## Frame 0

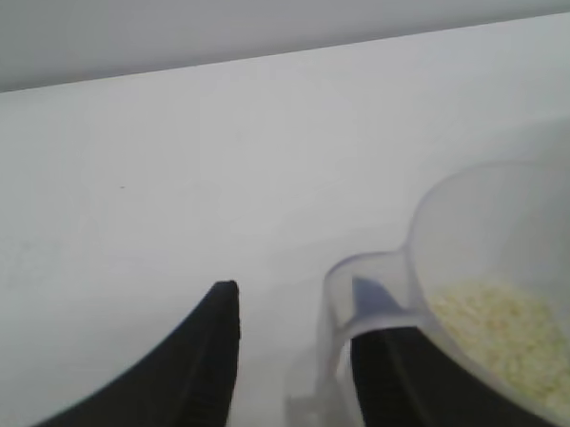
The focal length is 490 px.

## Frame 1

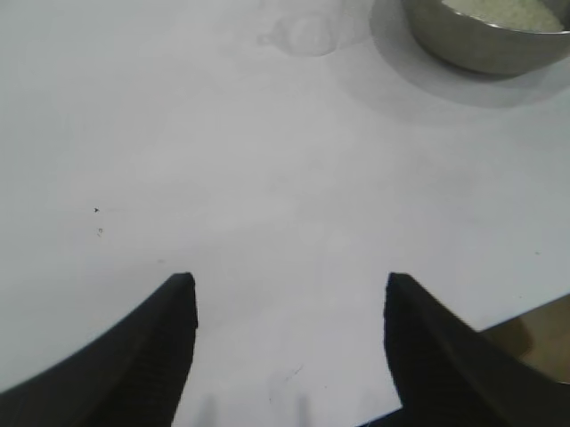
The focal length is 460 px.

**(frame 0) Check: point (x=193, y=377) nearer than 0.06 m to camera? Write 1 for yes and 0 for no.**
0

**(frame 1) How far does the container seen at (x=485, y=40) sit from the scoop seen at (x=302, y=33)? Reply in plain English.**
approx 0.167 m

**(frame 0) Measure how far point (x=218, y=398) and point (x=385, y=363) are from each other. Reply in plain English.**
Close to 0.032 m.

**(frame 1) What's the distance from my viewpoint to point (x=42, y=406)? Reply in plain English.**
0.065 m from the camera.

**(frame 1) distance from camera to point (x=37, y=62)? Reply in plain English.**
About 0.425 m from the camera.

